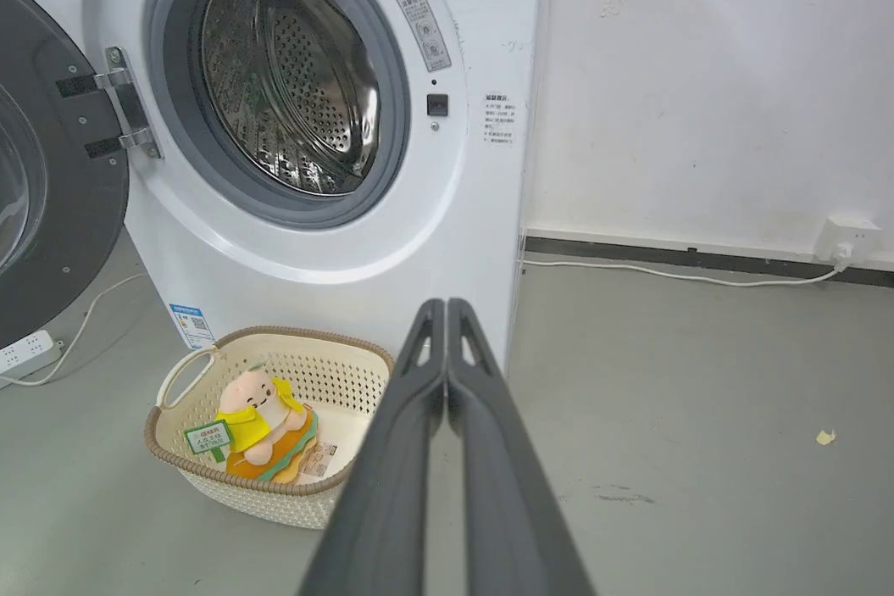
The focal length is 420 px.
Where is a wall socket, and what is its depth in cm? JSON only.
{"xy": [854, 234], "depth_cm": 84.8}
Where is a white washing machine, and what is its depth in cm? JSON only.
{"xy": [236, 132], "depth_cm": 62.5}
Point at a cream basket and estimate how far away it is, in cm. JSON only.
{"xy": [334, 368], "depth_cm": 66.0}
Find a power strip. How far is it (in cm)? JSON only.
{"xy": [29, 355], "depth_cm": 81.1}
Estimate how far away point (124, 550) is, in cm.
54.6
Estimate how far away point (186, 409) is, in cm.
58.4
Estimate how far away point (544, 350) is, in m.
0.827
